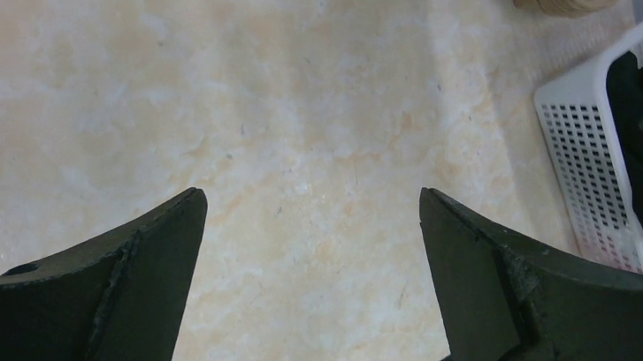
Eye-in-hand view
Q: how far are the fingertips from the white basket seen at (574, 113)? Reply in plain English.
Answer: Close to 15.5 inches.
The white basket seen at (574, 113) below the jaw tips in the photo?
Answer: No.
